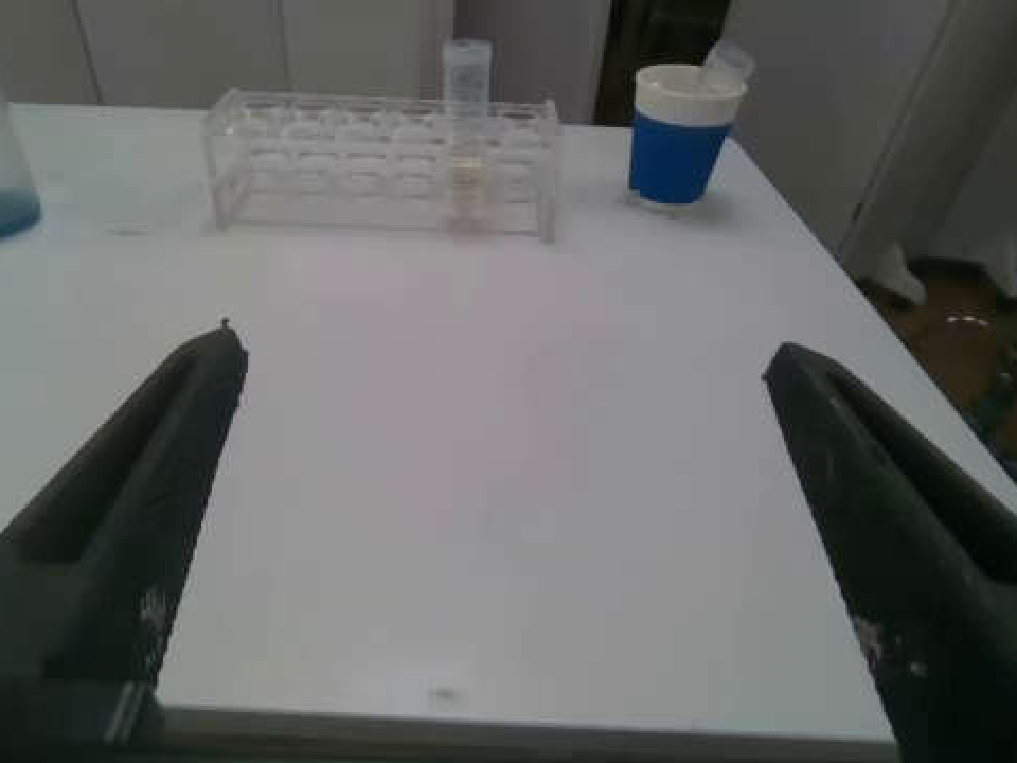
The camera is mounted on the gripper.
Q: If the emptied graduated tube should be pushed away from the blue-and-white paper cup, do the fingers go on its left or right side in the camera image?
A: right
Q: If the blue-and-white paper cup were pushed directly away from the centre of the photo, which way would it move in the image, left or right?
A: right
